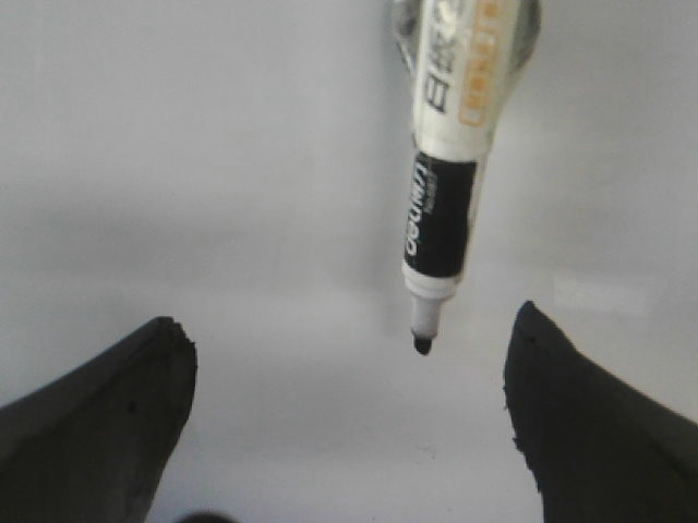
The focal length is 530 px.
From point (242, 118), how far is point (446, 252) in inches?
2.51

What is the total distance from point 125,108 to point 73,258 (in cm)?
6.0

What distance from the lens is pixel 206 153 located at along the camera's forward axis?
0.484ft

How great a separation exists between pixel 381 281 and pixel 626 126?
3.08 inches

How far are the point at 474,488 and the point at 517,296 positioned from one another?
101mm

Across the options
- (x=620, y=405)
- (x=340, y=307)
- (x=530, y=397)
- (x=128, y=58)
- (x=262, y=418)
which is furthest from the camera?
(x=262, y=418)

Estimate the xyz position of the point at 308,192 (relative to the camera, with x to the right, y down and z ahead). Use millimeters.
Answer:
(-12, -13, 150)

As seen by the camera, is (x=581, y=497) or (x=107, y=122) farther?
(x=107, y=122)

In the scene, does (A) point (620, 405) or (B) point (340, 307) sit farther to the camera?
(B) point (340, 307)

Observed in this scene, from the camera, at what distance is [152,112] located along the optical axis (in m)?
0.142

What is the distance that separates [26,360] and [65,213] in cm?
7.7

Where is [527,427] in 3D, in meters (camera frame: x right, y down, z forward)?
(0.033, 0.035, 0.100)

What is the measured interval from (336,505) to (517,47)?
208 millimetres

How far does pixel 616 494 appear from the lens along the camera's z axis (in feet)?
0.238

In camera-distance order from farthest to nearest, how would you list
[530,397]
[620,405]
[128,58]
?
1. [128,58]
2. [530,397]
3. [620,405]

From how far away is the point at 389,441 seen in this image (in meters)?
0.208

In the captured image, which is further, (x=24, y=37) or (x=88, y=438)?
(x=24, y=37)

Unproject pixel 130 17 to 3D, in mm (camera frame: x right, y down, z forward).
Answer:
(-53, -53, 130)

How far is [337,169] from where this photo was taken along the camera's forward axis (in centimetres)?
14.6

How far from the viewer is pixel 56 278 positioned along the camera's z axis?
0.589 ft

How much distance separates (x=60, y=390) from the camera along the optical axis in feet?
0.264

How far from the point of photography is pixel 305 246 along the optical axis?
16.1 centimetres

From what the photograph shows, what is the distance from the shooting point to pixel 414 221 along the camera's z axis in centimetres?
12.1
